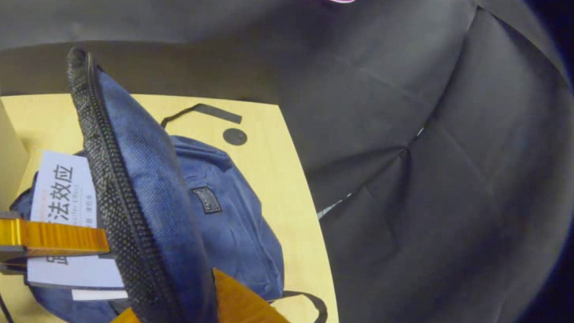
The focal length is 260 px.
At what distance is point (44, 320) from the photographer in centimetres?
18.7

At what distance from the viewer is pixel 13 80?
0.390 meters

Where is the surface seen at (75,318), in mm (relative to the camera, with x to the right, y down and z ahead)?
(-254, 237, 191)

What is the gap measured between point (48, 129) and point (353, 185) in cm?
94.5

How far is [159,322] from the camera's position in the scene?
5.2cm

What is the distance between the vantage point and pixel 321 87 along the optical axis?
674 mm

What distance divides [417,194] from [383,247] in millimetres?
221

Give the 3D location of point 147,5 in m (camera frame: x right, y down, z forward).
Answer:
(-0.247, -0.385, 0.397)

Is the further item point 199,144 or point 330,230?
point 330,230

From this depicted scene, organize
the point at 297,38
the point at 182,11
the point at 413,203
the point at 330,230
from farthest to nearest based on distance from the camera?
the point at 330,230, the point at 413,203, the point at 297,38, the point at 182,11

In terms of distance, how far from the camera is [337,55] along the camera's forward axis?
596 mm

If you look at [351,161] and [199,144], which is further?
[351,161]

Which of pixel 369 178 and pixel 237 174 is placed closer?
pixel 237 174

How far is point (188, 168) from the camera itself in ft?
1.371

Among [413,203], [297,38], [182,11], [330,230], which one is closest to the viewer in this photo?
[182,11]

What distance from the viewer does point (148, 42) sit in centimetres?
46.6

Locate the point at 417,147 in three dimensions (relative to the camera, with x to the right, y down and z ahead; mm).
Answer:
(426, -59, 754)

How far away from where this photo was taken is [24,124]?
1.301 feet

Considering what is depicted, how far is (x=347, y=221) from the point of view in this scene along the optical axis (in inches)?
36.51

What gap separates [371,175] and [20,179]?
0.984 metres

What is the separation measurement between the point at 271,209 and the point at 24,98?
78.4 cm

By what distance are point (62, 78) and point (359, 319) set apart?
1.259m

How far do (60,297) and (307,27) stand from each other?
73.6 centimetres
